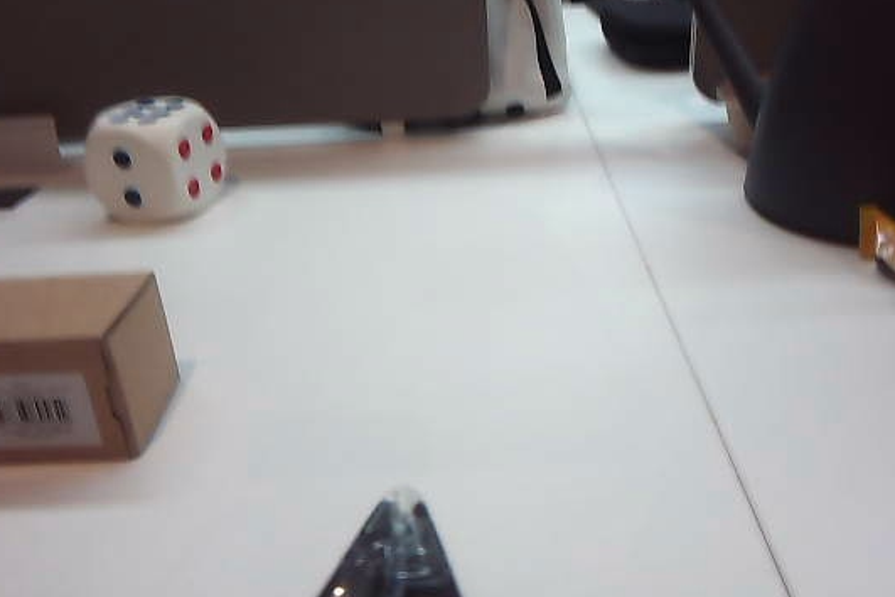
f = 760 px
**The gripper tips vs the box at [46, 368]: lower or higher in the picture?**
lower

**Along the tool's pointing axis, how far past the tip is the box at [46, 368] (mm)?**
194 millimeters

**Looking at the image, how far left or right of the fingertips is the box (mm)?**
left: 190 millimeters

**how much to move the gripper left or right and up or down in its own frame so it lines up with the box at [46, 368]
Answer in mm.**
left: 190 millimeters / down: 165 millimeters

